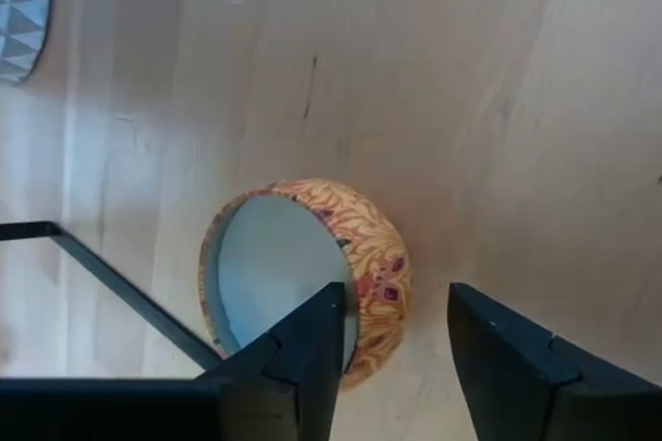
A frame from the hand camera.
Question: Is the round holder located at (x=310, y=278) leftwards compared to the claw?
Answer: yes

